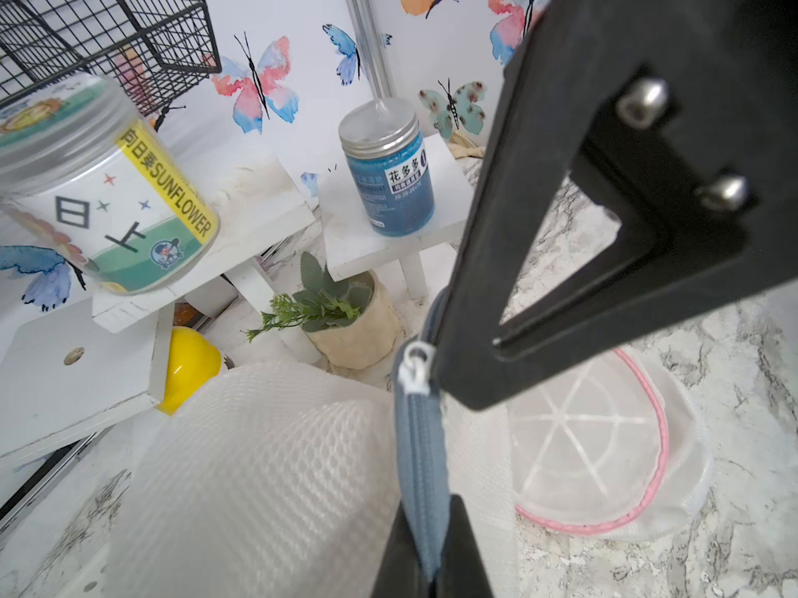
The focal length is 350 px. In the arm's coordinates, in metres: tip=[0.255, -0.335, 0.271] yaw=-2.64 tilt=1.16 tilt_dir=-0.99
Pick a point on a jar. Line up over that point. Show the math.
Jar: at (66, 157)
Spot straight below the gripper: (426, 511)
Offset right in the picture ~ -0.164 m
Offset up in the picture ~ 0.137 m
Picture right, in the arm's axes = (cos(yaw), sin(yaw)) = (cos(-2.64), sin(-2.64)) = (-0.877, -0.481)
Picture up, in the arm's axes = (-sin(yaw), cos(yaw)) = (0.481, -0.877)
Move = offset right * picture right + offset up * picture up = -0.164 * (-0.877, -0.481) + 0.137 * (0.481, -0.877) = (0.210, -0.041) m
Goal = tip + move = (0.255, -0.335) + (0.210, -0.041) = (0.465, -0.376) m
Distance to move = sqrt(0.210**2 + (-0.041)**2) = 0.214 m
Lined up already (within 0.02 m)? 0.214 >= 0.02, so no
